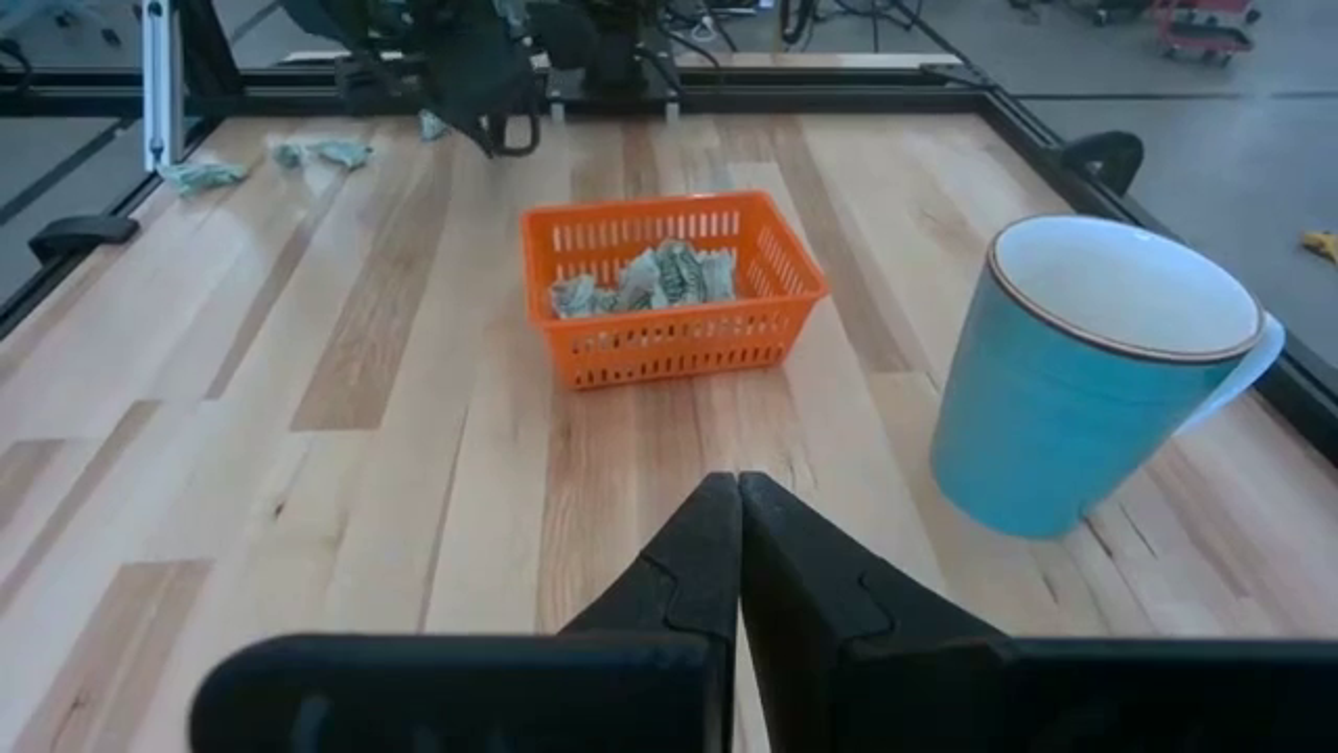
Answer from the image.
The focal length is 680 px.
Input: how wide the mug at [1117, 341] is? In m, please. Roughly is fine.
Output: 0.09m
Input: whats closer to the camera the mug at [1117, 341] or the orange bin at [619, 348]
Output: The closer one is the mug.
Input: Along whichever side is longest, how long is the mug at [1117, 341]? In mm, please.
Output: That's around 139mm.
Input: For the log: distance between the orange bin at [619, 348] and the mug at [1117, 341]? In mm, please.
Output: My estimate is 214mm.
